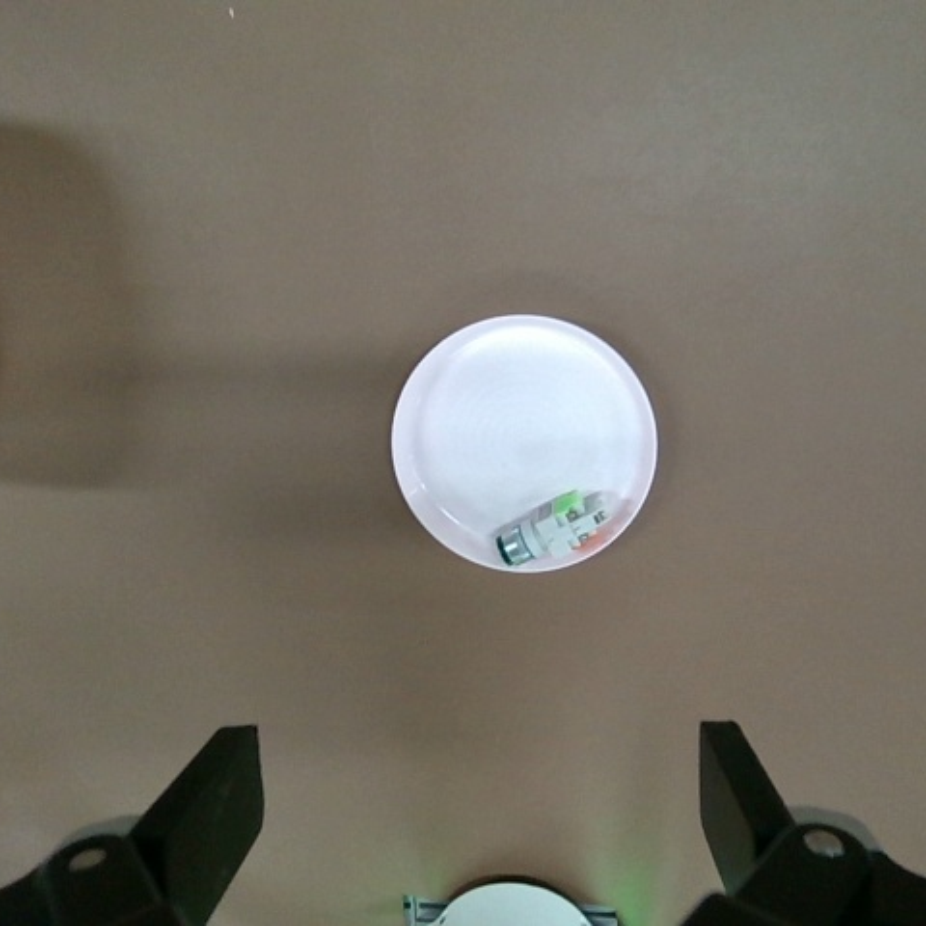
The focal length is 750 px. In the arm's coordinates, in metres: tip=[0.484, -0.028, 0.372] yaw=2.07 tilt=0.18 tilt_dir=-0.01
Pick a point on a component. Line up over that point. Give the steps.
Component: pixel (550, 531)
Spot straight below the gripper: (554, 407)
Offset right in the image ~ -0.002 m
Offset up in the image ~ -0.082 m
Image right, in the arm's axes = (cos(yaw), sin(yaw)) = (cos(2.07), sin(2.07)) = (-0.479, 0.878)
Image up, in the arm's axes = (-sin(yaw), cos(yaw)) = (-0.878, -0.479)
Move = offset right * image right + offset up * image up = -0.002 * (-0.479, 0.878) + (-0.082) * (-0.878, -0.479) = (0.073, 0.038) m
New position = tip + move = (0.484, -0.028) + (0.073, 0.038) = (0.557, 0.010) m
Distance to move = sqrt(0.073**2 + 0.038**2) = 0.082 m
Lined up already (within 0.02 m)? 0.082 >= 0.02, so no
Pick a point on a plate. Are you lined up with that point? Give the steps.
Plate: pixel (521, 415)
Spot straight below the gripper: (554, 407)
Offset right in the image ~ -0.023 m
Offset up in the image ~ -0.006 m
Image right, in the arm's axes = (cos(yaw), sin(yaw)) = (cos(2.07), sin(2.07)) = (-0.479, 0.878)
Image up, in the arm's axes = (-sin(yaw), cos(yaw)) = (-0.878, -0.479)
Move = offset right * image right + offset up * image up = -0.023 * (-0.479, 0.878) + (-0.006) * (-0.878, -0.479) = (0.016, -0.017) m
New position = tip + move = (0.484, -0.028) + (0.016, -0.017) = (0.500, -0.045) m
Distance to move = sqrt(0.016**2 + (-0.017)**2) = 0.023 m
Lined up (within 0.02 m)? 0.023 >= 0.02, so no
